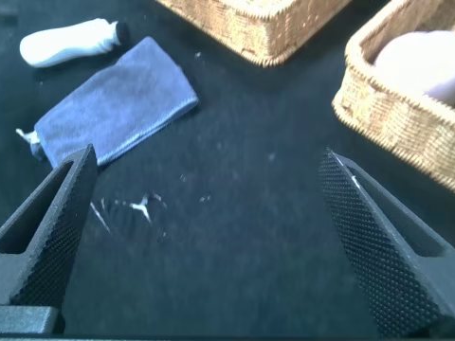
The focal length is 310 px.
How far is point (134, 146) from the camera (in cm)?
33.3
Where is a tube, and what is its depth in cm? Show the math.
Location: (68, 43)
Edges: (21, 55), (127, 28)
Apparent size = sqrt((127 - 21)**2 + (55 - 28)**2) = 109 px
Real size ~ 14.6 cm
Distance = focal length * real size / apparent size = 310 * 14.6 / 109 = 41.5 cm
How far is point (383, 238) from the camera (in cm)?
8.5
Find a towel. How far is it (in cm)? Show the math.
Location: (120, 108)
Edges: (48, 159), (178, 66)
Apparent size = sqrt((178 - 48)**2 + (159 - 66)**2) = 160 px
Real size ~ 17.1 cm
Distance = focal length * real size / apparent size = 310 * 17.1 / 160 = 33.1 cm
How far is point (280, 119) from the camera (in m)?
0.30
